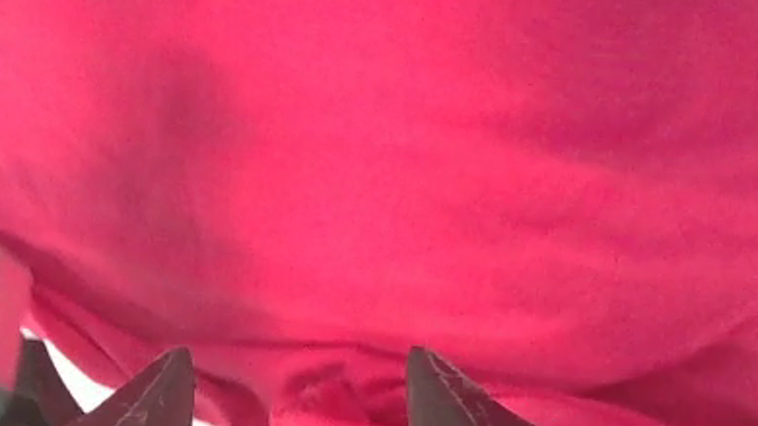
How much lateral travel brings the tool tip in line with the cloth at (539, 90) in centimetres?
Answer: 5.7 centimetres to the right
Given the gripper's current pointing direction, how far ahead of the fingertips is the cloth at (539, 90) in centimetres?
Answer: 6.6 centimetres
